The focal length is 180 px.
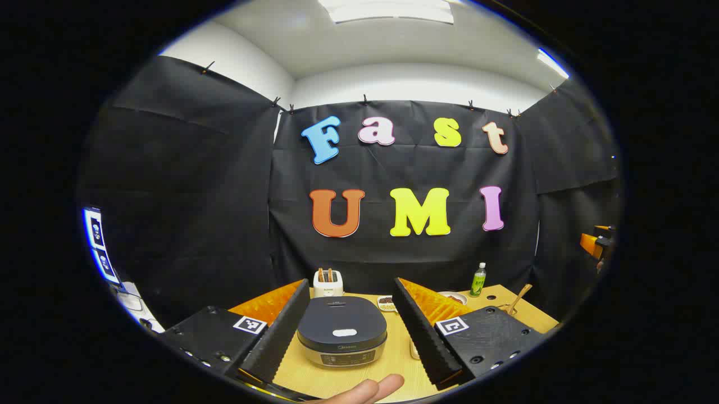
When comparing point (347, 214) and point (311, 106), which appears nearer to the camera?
point (347, 214)

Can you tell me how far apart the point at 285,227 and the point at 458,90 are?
1.745m

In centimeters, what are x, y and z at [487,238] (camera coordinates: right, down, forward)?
(74.9, 23.7, 83.5)

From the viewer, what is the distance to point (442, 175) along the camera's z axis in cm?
95.2

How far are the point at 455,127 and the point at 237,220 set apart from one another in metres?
1.454

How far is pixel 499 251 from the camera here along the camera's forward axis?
2.637 feet

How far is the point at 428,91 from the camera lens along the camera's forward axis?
1.075 metres

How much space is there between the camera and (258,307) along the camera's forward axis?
0.082 meters

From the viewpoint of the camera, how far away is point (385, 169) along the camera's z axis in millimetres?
1001

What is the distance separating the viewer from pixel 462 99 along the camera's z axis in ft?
3.246

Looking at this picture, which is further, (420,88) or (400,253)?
(420,88)

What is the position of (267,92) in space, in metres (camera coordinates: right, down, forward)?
(-0.963, -1.318, 1.351)

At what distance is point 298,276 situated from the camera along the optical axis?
96.5cm

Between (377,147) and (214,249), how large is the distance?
1.113m

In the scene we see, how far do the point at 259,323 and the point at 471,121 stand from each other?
4.662 ft

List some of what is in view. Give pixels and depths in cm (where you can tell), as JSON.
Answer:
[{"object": "light wooden desk", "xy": [359, 376]}, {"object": "dark grey rounded rice cooker", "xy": [341, 331]}, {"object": "white toaster", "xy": [328, 287], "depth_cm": 60.3}]

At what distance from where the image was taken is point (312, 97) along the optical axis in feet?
4.743

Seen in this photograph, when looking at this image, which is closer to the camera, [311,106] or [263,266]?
[263,266]
